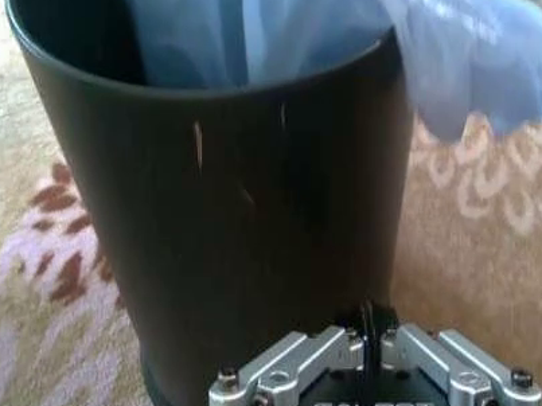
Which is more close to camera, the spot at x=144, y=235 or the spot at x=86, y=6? The spot at x=144, y=235
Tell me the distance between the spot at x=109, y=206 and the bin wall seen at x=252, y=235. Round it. 7 centimeters
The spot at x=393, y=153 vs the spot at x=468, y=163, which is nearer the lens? The spot at x=393, y=153
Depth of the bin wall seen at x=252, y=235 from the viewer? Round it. 20 centimeters
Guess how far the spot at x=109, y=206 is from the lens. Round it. 22 centimeters
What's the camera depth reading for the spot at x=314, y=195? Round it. 20 centimeters
